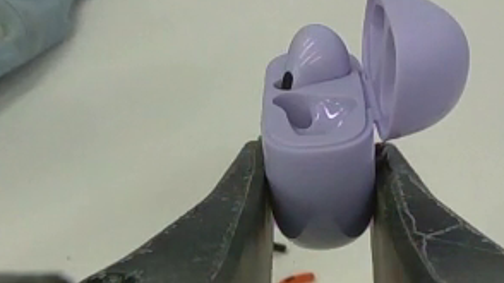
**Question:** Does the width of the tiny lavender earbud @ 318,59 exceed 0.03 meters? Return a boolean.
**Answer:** False

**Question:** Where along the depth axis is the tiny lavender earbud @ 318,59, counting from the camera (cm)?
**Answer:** 13.7

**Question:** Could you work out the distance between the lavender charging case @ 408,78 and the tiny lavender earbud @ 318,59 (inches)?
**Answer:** 1.0

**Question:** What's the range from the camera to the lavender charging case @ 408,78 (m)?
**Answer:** 0.117

